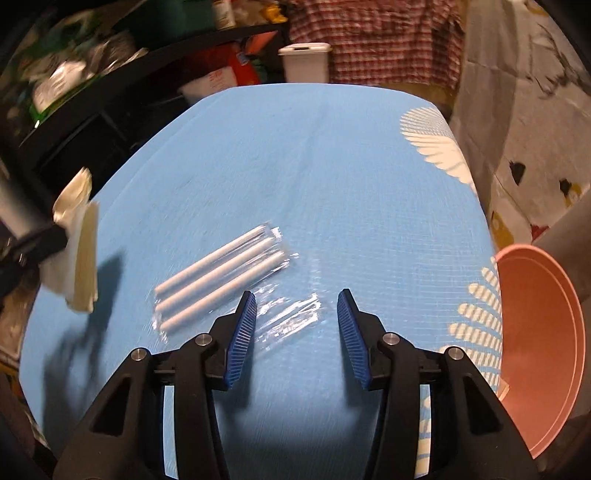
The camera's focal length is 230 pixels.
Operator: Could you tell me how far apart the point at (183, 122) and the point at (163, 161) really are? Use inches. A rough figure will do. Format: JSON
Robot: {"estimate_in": 5}
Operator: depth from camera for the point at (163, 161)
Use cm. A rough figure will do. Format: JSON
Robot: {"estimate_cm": 24}
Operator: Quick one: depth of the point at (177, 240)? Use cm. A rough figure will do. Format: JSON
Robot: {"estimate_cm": 16}
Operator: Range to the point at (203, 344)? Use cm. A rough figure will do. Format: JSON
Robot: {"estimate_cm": 7}
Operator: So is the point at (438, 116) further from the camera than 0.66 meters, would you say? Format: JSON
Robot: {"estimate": false}
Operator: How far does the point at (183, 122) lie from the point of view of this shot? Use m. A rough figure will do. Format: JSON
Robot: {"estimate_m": 0.32}
